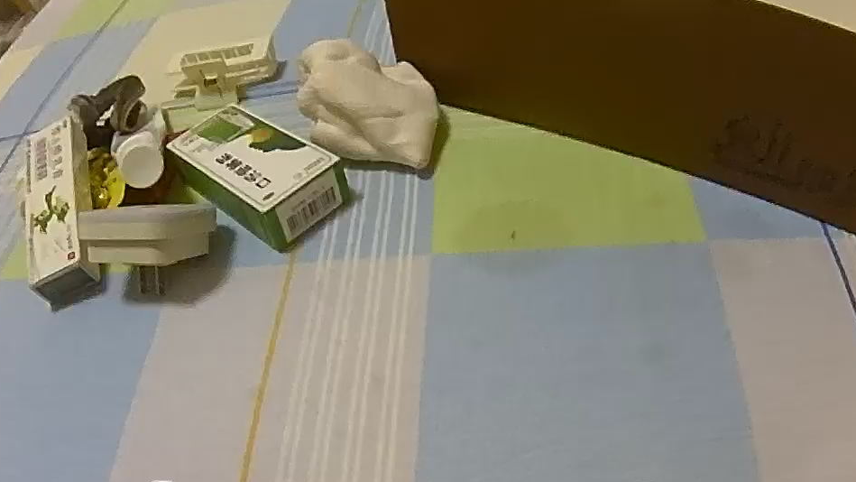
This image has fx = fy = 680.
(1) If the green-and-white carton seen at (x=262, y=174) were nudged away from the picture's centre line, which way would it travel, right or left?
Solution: Left.
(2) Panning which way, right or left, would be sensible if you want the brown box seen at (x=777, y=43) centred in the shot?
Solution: Right.
